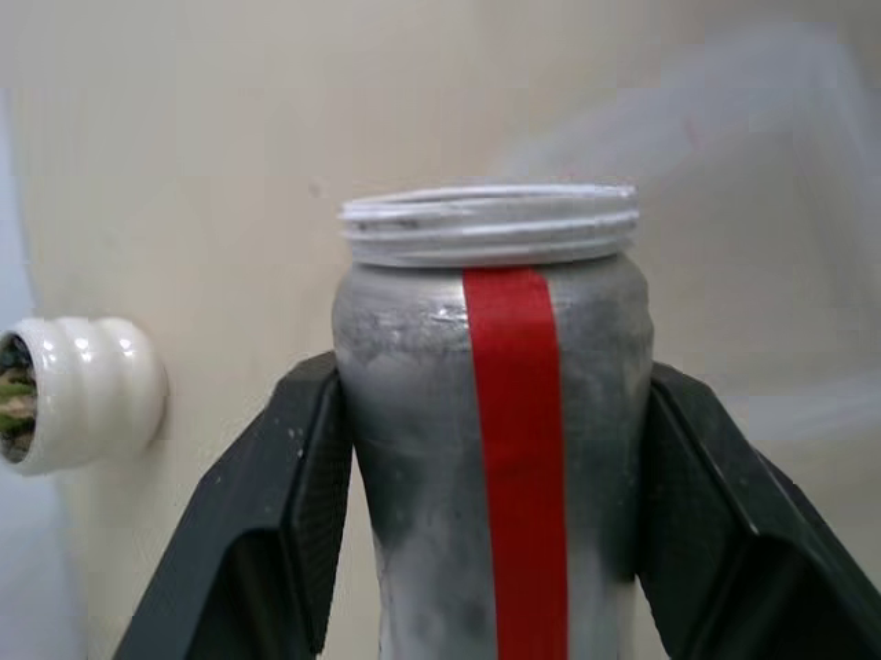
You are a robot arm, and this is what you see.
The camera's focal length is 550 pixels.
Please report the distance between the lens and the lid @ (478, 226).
Around 6.6 cm.
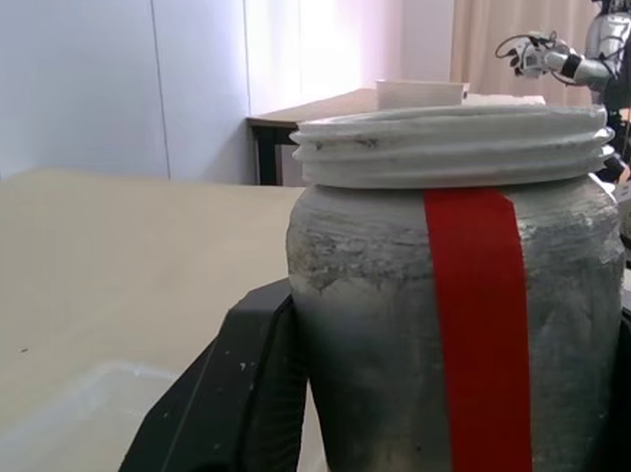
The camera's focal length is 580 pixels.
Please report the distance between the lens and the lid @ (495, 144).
Around 6.8 cm.
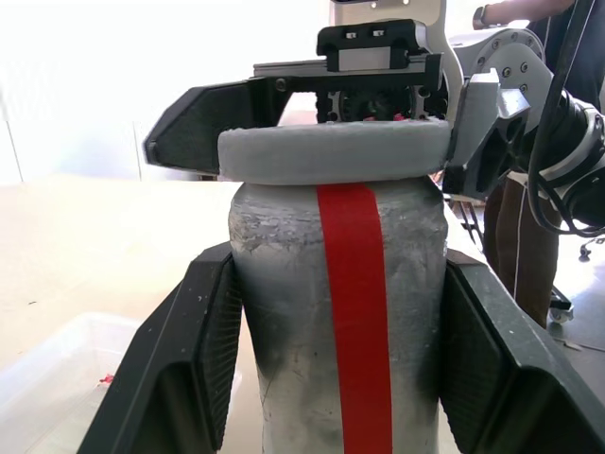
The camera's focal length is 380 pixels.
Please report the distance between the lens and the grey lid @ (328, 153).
Around 6.5 cm.
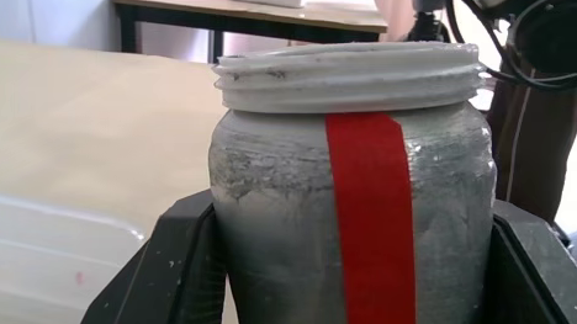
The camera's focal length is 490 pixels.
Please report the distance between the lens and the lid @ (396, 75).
Around 6.7 cm.
